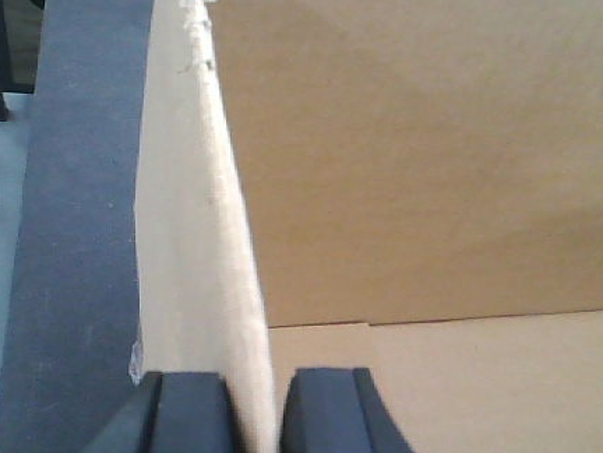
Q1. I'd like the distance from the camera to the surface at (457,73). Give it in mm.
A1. Roughly 262mm

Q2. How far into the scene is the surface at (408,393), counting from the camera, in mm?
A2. Roughly 386mm

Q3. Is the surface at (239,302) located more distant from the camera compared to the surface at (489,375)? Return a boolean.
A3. False

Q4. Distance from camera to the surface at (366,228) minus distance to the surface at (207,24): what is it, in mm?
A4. Roughly 187mm

